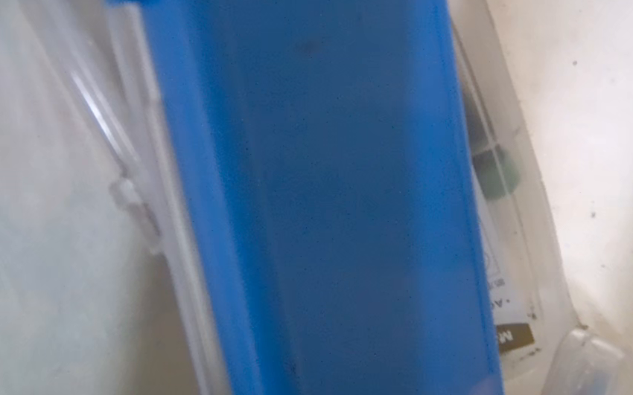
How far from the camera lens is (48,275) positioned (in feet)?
0.302

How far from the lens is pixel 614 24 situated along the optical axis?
0.336ft

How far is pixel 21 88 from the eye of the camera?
0.088m

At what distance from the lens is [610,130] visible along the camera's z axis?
111mm

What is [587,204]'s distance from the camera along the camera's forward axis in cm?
11.8

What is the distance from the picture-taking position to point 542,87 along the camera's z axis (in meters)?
0.109

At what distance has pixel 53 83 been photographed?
3.53 inches
